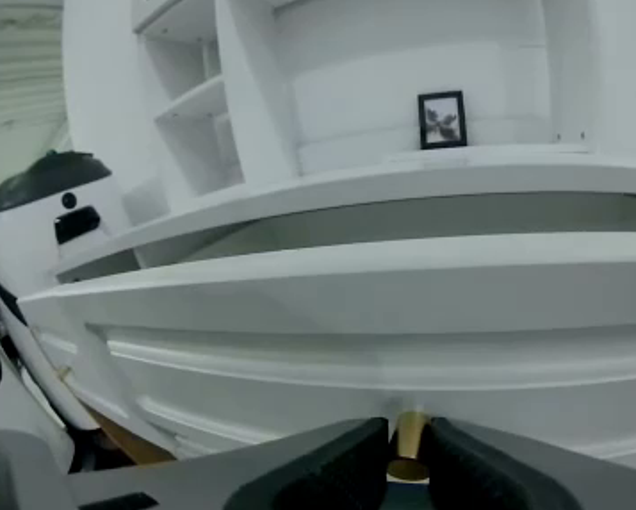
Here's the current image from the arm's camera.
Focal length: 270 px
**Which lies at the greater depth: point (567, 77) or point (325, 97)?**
Point (325, 97), I'd say.

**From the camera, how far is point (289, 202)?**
Maybe 17.1 cm.

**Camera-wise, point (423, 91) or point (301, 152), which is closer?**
Point (423, 91) is the nearer one.

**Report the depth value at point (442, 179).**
Depth: 12.7 cm.

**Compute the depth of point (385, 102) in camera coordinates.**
67.5 cm or so.

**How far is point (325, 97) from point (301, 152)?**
Best guess: 17.2 cm.

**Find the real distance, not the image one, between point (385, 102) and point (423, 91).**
Just about 10.3 cm.

